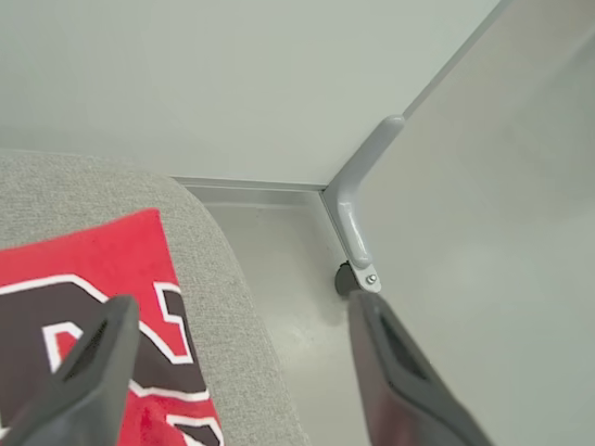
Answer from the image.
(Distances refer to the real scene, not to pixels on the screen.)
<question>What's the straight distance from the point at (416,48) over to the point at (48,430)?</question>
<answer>27.8 in</answer>
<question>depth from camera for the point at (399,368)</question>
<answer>3.4 in</answer>
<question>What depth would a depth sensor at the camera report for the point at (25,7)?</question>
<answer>18.9 in</answer>
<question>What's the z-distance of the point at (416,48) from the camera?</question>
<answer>27.7 in</answer>
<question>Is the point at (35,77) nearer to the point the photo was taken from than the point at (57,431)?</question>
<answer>No</answer>
